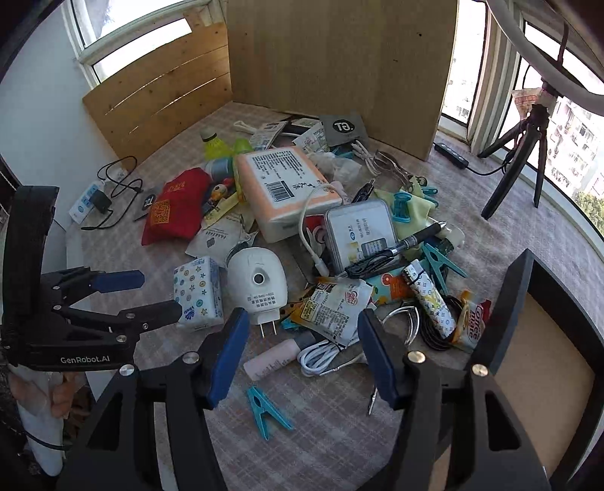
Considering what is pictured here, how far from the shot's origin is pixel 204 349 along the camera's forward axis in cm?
8.2

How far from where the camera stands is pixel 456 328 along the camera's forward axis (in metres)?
0.180

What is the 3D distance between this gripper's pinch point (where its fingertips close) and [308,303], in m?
0.078

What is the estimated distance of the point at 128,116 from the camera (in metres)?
0.386

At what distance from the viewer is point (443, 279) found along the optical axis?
21.1 centimetres

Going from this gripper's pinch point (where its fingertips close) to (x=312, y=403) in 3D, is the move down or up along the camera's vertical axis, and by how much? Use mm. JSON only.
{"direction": "down", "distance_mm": 104}

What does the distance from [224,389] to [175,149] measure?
0.564 m

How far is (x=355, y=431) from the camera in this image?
0.533 ft

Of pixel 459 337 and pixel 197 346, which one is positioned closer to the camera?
pixel 459 337

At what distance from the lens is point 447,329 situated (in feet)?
0.593

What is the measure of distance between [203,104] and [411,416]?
28.49 inches

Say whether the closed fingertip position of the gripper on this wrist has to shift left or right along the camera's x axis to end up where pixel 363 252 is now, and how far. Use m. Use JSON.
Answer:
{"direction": "right", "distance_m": 0.057}

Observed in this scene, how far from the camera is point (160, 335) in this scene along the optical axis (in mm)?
233

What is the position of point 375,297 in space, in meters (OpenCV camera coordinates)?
(0.069, 0.044, 0.213)

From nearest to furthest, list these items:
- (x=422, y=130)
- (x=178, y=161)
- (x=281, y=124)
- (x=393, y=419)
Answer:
1. (x=393, y=419)
2. (x=422, y=130)
3. (x=281, y=124)
4. (x=178, y=161)

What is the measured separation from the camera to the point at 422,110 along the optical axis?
0.270 m

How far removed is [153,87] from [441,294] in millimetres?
728

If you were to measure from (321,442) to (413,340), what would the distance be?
0.424ft

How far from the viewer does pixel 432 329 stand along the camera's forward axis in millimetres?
191

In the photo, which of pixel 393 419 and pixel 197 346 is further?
pixel 197 346

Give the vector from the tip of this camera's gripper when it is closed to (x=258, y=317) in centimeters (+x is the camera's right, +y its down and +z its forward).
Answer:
(-3.9, 2.0, 6.5)

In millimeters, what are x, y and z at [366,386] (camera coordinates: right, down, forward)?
(59, 124, 184)

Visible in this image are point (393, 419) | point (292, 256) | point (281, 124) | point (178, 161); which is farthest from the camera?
point (178, 161)

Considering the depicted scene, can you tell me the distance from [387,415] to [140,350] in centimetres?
29.3

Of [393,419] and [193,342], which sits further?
[193,342]

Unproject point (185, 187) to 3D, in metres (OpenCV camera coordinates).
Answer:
(-0.165, -0.090, 0.288)

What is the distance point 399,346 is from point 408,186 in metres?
0.246
